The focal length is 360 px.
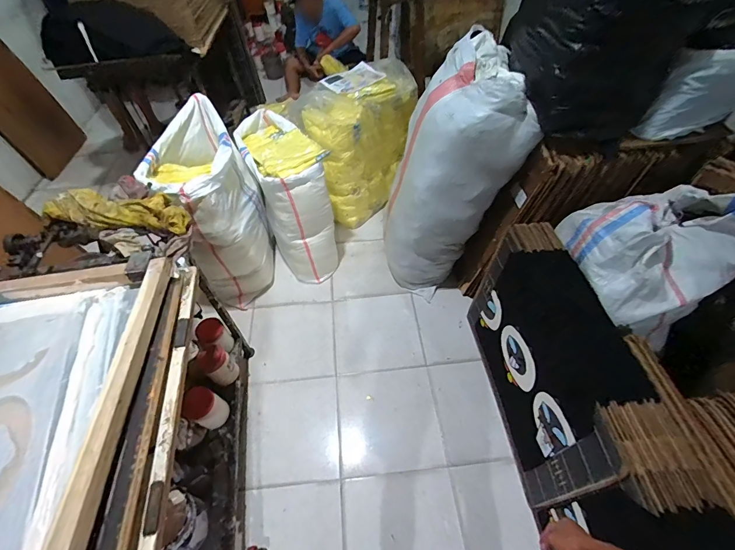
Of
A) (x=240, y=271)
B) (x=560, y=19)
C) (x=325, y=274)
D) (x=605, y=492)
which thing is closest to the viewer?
(x=605, y=492)

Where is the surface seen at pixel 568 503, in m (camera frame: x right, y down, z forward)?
(0.573, 0.651, 1.024)

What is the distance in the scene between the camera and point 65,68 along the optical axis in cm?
181.1

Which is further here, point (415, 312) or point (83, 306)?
point (415, 312)

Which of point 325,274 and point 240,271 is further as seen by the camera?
point 325,274

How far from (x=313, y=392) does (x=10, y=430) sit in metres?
0.993

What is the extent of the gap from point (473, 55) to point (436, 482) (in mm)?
1618

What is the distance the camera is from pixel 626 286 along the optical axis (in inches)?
40.42

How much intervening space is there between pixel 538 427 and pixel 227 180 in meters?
1.460

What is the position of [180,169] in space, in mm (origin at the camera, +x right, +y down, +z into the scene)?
(-775, -439, 1488)

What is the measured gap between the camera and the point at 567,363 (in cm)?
108.6

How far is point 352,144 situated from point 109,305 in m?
1.328

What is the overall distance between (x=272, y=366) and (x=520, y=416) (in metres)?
1.036

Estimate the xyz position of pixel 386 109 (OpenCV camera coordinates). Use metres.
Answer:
(0.103, -0.905, 1.957)

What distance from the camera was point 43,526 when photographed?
0.584 meters

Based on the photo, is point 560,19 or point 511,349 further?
point 511,349

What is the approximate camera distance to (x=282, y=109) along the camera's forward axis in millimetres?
2045

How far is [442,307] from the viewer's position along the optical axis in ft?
5.849

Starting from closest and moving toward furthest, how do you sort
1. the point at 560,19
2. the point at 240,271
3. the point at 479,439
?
the point at 560,19
the point at 479,439
the point at 240,271

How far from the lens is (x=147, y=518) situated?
0.638 meters

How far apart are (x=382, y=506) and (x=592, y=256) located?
1107 millimetres

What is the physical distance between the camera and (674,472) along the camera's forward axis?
785mm

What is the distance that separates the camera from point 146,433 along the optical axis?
0.705 m
